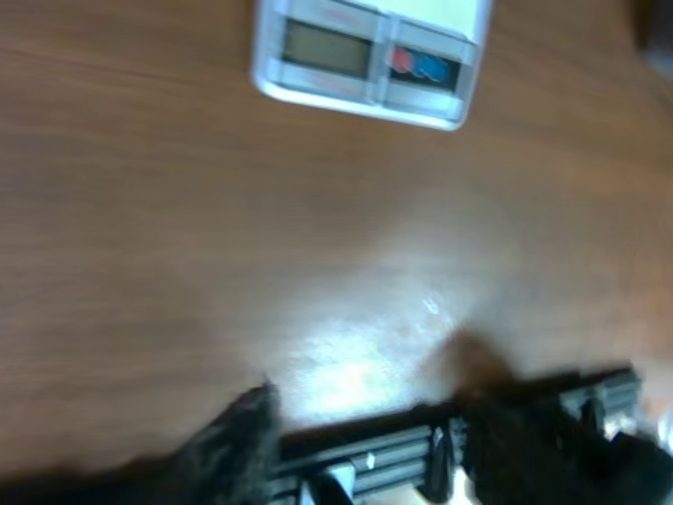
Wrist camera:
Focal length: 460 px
Work out how far the scale at pixel (370, 56) is from the camera's viewpoint.
A) 24.4 inches B) 11.5 inches
B)
Work out how far the spot at (152, 312) is from the camera's viewpoint.
A) 2.7 inches B) 11.7 inches C) 5.6 inches
B)
Work out how far the spot at (555, 254) is from the camera's viewpoint.
A) 6.8 inches B) 10.9 inches C) 4.3 inches D) 17.5 inches
D)
Work out how far the spot at (655, 146) is from the camera's viewpoint.
A) 9.6 inches B) 35.7 inches C) 18.5 inches
C)
